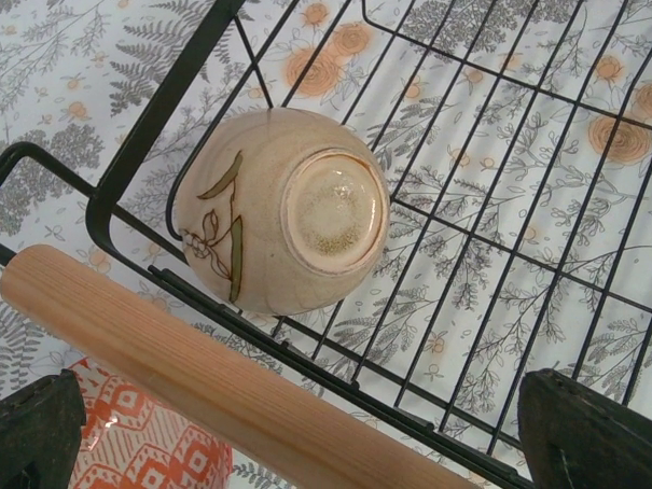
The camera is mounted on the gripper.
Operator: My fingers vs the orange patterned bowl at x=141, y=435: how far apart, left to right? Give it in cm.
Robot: Laterally, the orange patterned bowl at x=141, y=435 lies away from the gripper tips by 9.3 centimeters left.
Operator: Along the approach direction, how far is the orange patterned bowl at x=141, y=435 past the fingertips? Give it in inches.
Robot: For the fingertips to be even with the orange patterned bowl at x=141, y=435, the arm must advance 5.1 inches.
